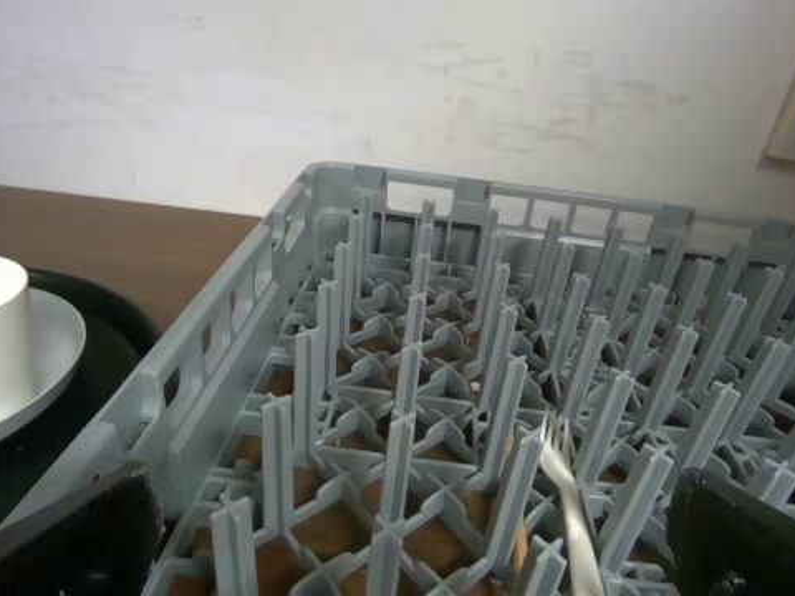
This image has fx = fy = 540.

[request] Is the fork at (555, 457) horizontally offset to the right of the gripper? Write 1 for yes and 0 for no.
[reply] 1
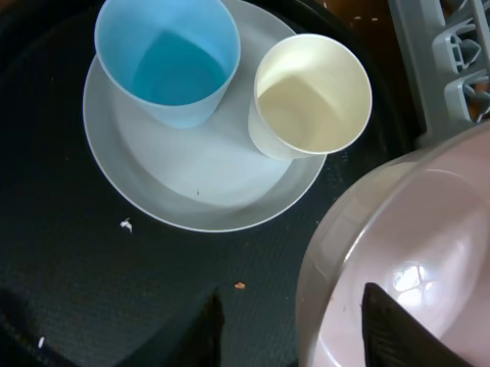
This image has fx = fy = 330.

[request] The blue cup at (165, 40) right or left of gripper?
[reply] left
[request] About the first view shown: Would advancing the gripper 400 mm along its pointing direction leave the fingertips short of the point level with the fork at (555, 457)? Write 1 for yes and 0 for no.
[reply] 0
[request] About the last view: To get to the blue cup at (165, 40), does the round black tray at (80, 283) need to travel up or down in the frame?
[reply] up
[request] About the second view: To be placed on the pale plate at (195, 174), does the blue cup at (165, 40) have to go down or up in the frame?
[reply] down
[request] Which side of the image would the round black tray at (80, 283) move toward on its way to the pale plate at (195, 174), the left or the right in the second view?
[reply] right
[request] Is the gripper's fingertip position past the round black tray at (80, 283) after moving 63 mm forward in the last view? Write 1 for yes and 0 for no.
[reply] 0
